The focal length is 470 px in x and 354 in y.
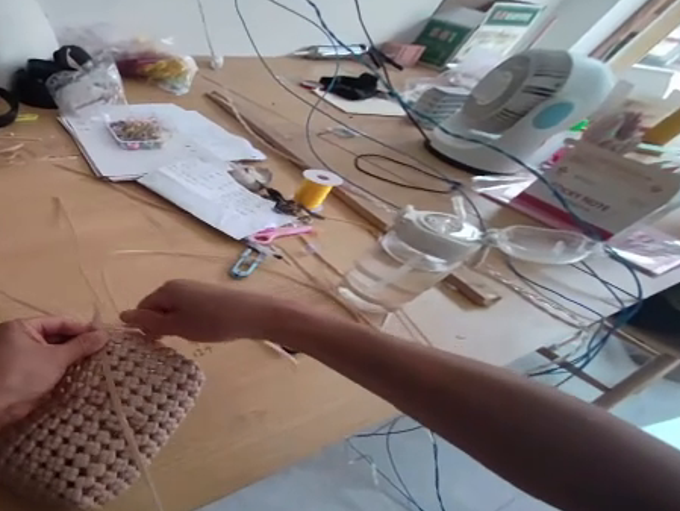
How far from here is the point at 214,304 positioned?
1.042 ft

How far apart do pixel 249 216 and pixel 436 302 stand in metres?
0.282

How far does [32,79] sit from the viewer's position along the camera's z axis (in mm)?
819

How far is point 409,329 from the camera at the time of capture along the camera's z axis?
67.2cm

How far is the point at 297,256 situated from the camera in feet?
2.300

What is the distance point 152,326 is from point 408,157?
930 mm

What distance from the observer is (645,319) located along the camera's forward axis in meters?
1.590

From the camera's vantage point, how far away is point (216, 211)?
695 mm

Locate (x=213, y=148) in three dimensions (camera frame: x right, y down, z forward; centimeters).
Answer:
(-20.5, -25.8, 87.2)

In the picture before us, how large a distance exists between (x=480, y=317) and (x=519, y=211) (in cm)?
45.3

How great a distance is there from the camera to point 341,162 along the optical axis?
41.20 inches

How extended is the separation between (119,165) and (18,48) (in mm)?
420

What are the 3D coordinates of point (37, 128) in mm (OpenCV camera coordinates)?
(-498, -317, 744)

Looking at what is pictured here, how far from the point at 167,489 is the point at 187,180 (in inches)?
22.02

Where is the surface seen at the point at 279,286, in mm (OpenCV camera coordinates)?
(-66, 49, 627)

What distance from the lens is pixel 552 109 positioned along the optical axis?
3.826 ft

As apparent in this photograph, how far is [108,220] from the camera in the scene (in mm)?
588

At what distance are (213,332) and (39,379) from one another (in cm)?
12.4
